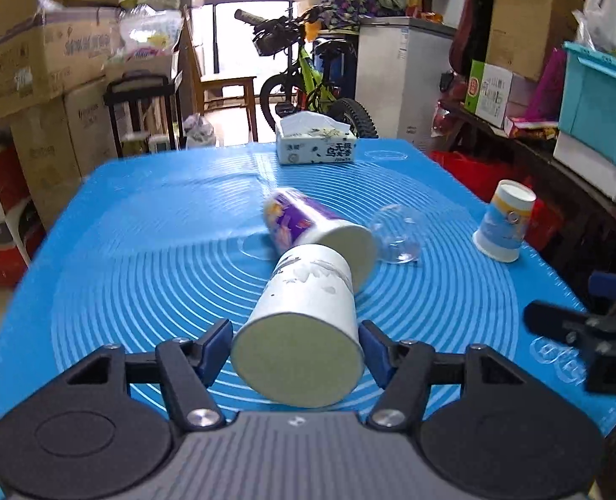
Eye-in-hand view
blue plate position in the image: no blue plate visible
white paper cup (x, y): (306, 313)
